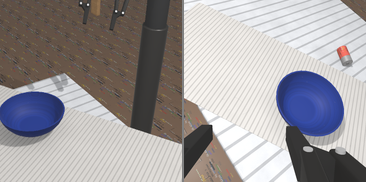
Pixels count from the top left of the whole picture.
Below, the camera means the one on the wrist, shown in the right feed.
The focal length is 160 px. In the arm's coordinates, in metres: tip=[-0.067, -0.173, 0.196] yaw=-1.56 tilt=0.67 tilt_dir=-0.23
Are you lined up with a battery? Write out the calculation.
Battery: at (344, 55)
Where the gripper would land if lowered vertically: (235, 161)
Gap right in the image ≈ 0.255 m
Gap up in the image ≈ 0.264 m
Image right, in the arm's axes = (cos(yaw), sin(yaw)) = (cos(-1.56), sin(-1.56)) = (0.011, -1.000)
Image up, in the arm's axes = (-sin(yaw), cos(yaw)) = (1.000, 0.011)
Move = gap right × image right + gap up × image up = 0.255 × (0.011, -1.000) + 0.264 × (1.000, 0.011) = (0.267, -0.252) m
Target = tip + move = (-0.067, -0.173) + (0.267, -0.252) = (0.200, -0.425) m
Length of the move = √(0.267² + (-0.252)²) = 0.367 m
Lined up (within 0.02 m)? 0.367 ≥ 0.02, so no
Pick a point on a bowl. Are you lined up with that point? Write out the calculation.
Bowl: at (310, 103)
Where the gripper would land if lowered vertically: (235, 161)
Gap right in the image ≈ 0.148 m
Gap up in the image ≈ 0.122 m
Image right, in the arm's axes = (cos(yaw), sin(yaw)) = (cos(-1.56), sin(-1.56)) = (0.011, -1.000)
Image up, in the arm's axes = (-sin(yaw), cos(yaw)) = (1.000, 0.011)
Move = gap right × image right + gap up × image up = 0.148 × (0.011, -1.000) + 0.122 × (1.000, 0.011) = (0.124, -0.147) m
Target = tip + move = (-0.067, -0.173) + (0.124, -0.147) = (0.057, -0.320) m
Length of the move = √(0.124² + (-0.147)²) = 0.192 m
Lined up (within 0.02 m)? 0.192 ≥ 0.02, so no
